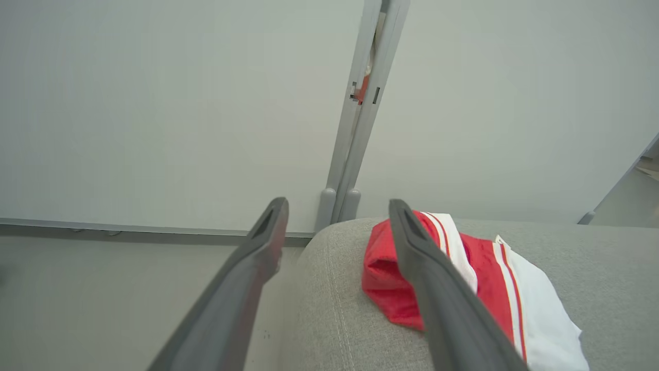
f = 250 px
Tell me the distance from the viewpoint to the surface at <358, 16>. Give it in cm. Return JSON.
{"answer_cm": 47.6}

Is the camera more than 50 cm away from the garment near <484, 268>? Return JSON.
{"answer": false}

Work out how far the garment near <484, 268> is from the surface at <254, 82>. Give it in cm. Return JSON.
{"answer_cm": 49.3}

